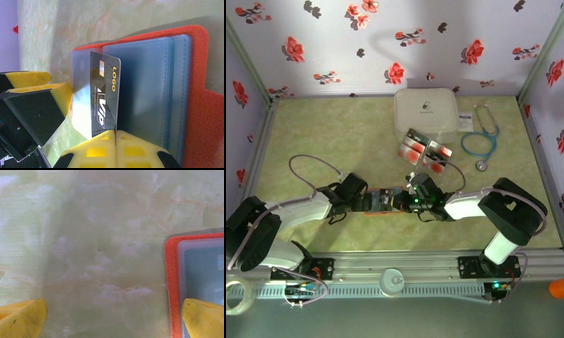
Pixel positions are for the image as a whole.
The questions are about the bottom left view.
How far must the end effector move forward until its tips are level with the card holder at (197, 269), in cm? About 1.2 cm, forward only.
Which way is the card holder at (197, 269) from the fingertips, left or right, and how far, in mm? About 60 mm right, I think.
